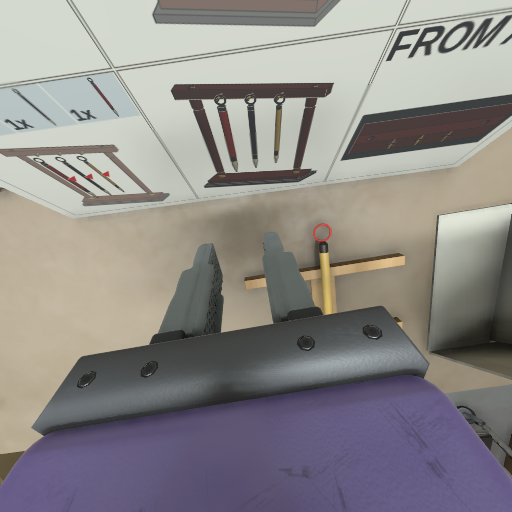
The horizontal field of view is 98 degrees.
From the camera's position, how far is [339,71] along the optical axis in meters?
0.120

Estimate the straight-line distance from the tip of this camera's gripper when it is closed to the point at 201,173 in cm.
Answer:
9.0

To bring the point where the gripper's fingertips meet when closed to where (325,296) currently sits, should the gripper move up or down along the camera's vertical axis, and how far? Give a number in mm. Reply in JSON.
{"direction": "down", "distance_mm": 48}

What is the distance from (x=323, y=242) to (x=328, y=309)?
0.083 m

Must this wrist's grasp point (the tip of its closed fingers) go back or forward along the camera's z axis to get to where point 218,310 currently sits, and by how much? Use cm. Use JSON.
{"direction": "back", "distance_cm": 3.0}

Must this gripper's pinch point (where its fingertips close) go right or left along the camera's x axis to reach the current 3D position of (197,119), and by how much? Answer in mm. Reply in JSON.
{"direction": "left", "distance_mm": 27}

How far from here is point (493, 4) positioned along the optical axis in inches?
3.88

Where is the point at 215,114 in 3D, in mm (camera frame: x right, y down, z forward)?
(-25, -88, 137)

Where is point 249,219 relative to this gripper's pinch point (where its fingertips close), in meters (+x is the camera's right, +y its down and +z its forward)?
(0.003, -0.041, 0.099)

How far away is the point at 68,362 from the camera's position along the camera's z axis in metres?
0.307

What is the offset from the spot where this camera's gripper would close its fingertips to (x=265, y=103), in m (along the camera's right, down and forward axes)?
(0.016, -0.092, -0.020)

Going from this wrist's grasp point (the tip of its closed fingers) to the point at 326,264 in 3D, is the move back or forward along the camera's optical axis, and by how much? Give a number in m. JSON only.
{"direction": "forward", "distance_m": 0.093}

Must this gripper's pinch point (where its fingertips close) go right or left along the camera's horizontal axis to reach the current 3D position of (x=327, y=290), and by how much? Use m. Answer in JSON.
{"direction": "right", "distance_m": 0.093}

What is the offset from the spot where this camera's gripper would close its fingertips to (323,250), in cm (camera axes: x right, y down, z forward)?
(8.4, -0.6, 8.9)

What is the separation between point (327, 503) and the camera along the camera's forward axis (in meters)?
0.034

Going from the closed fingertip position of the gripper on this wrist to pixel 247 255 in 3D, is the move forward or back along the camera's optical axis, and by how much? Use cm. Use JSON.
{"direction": "forward", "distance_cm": 11.2}

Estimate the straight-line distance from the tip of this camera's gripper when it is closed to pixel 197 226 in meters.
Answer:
0.121

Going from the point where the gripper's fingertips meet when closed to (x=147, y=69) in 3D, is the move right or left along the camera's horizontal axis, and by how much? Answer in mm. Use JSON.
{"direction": "left", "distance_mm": 43}
